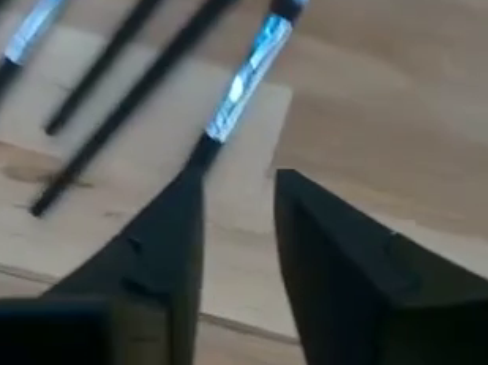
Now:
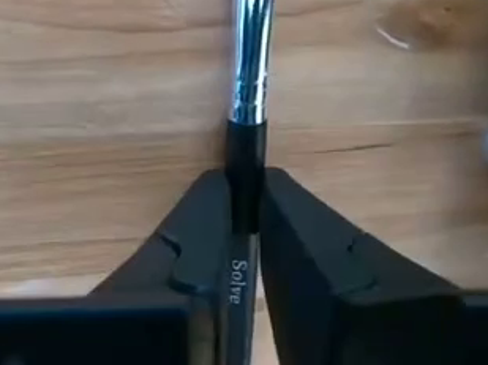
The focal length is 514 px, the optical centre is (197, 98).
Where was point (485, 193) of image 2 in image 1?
out of view
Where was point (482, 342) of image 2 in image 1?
on the gripper
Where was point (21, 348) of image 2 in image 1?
on the gripper
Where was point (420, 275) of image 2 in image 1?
on the gripper
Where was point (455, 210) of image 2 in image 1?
out of view
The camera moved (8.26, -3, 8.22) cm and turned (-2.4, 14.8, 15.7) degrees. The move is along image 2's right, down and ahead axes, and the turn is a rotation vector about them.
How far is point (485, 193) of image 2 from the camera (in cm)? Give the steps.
Same point in image 1: out of view, so can't triangulate
Estimated depth ≈ 10.6 cm
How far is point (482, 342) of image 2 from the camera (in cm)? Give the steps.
Same point in image 1: it moves with the camera, so can't triangulate
Estimated depth ≈ 3.6 cm
